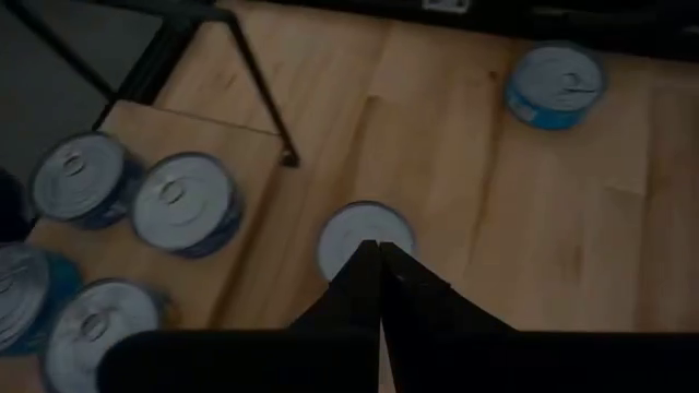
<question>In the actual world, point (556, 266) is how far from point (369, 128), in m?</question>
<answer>about 0.219 m</answer>
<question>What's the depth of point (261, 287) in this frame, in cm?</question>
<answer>about 32.3 cm</answer>
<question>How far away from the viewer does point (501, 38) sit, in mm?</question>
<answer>about 400 mm</answer>
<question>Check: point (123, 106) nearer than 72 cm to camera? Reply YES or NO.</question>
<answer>YES</answer>
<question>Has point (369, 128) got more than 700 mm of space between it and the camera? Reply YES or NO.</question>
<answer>NO</answer>
